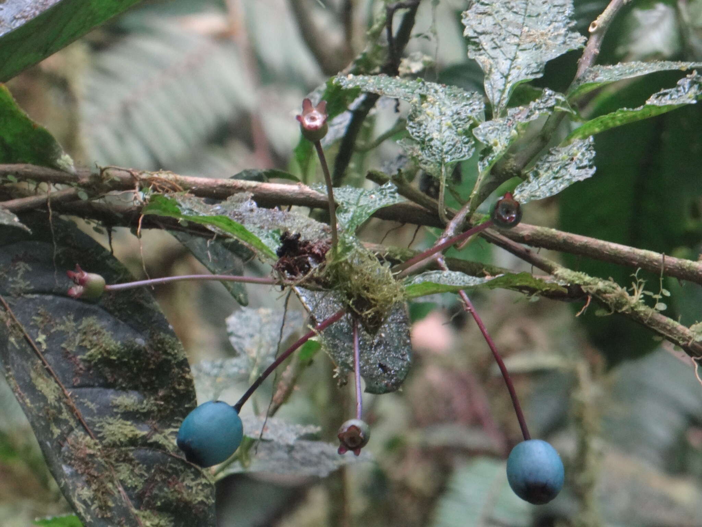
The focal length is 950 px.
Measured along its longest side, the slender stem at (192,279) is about 35 millimetres.
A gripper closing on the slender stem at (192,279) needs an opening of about 1 millimetre.
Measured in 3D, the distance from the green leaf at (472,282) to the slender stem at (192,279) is 56 millimetres.
